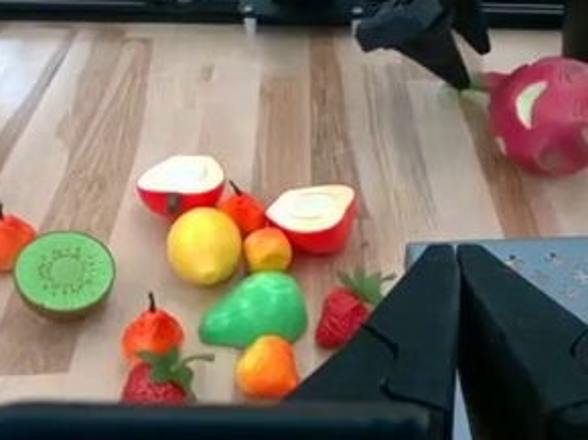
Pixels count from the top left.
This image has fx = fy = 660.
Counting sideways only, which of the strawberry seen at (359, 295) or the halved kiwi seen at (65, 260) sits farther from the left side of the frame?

the strawberry

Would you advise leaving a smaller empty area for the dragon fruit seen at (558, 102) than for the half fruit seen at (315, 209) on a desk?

no

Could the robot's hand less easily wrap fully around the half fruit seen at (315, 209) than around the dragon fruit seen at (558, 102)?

no

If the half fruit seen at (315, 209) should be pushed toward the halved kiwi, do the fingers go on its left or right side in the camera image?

right

